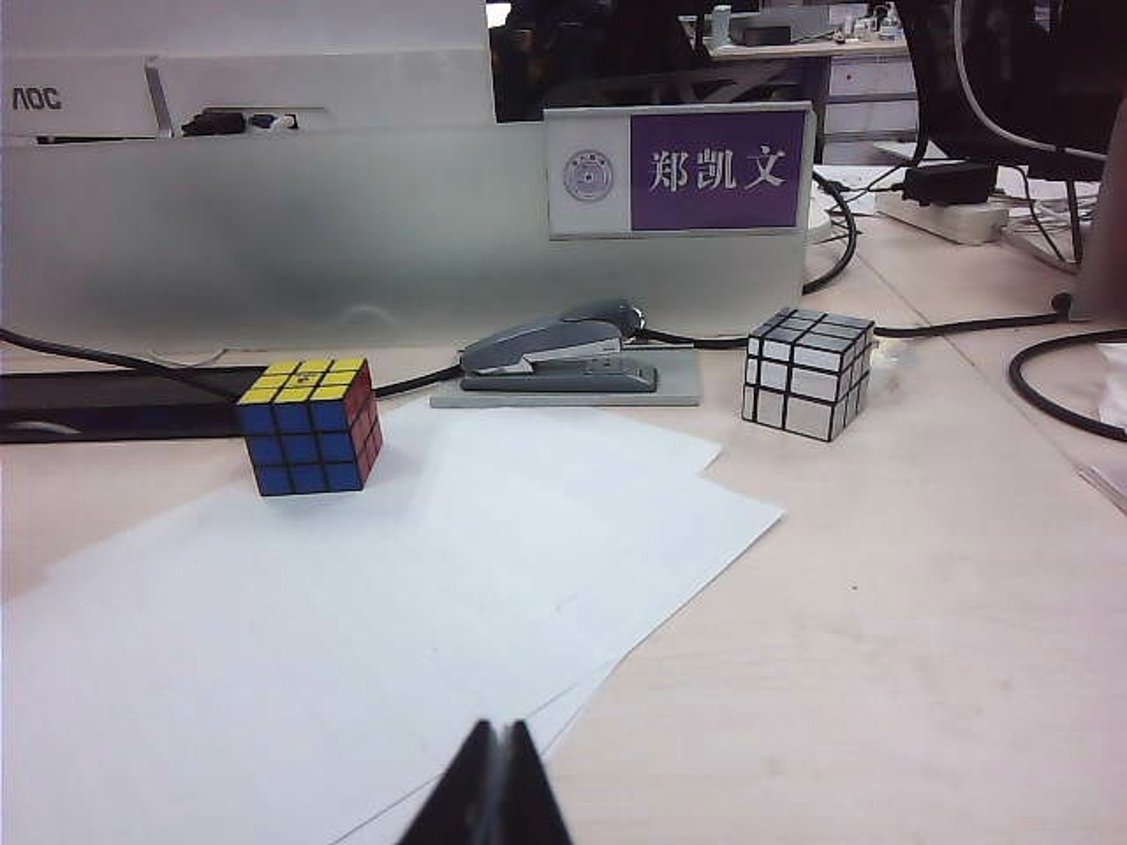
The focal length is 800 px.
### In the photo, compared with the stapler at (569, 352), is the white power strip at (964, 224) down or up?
up

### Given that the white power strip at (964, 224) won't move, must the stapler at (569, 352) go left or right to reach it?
right

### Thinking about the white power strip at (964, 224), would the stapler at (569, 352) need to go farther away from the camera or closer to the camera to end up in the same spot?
farther

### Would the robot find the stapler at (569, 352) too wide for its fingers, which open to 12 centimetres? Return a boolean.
false

